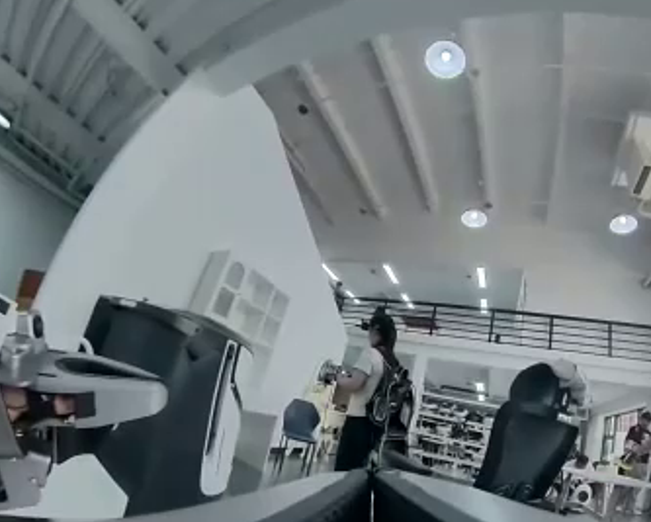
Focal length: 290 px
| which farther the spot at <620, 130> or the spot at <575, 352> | The spot at <575, 352> |
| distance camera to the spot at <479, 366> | 5.1m |
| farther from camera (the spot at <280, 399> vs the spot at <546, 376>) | The spot at <280, 399> |
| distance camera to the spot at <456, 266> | 6.5m |
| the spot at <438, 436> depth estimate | 4.8m |
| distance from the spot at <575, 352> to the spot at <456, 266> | 3.2m |
